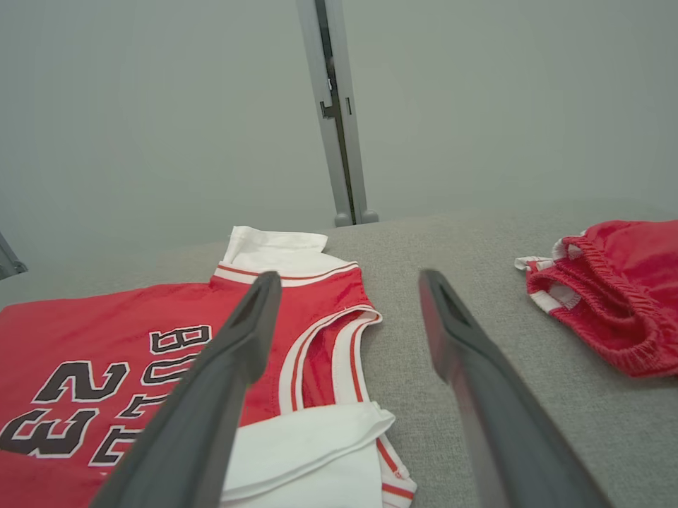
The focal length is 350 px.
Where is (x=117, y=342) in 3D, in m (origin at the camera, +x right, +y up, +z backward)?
(-0.214, -0.086, -0.333)

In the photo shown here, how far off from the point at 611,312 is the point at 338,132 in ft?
2.25

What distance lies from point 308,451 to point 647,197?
3.301 ft

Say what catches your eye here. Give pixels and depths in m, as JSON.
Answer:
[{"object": "garment", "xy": [97, 332], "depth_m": 0.352}, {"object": "shorts", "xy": [655, 297], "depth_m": 0.240}]

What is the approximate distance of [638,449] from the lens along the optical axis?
7.40 inches

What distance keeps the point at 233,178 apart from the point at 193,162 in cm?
10.2

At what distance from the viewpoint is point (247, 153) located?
838 millimetres

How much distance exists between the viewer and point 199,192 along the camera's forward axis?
35.13 inches

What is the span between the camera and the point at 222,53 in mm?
735

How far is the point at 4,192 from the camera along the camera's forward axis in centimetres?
91.5

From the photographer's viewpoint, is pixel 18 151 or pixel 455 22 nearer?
pixel 455 22

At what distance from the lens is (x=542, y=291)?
29.1 cm

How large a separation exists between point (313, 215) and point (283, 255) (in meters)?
0.51

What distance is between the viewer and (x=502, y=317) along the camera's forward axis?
11.33 inches

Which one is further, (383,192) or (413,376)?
(383,192)

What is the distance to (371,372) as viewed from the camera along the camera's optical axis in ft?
0.85

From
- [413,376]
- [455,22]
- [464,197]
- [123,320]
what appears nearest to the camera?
[413,376]

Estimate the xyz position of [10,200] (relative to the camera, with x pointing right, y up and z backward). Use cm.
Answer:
(-91.1, 15.0, -92.7)
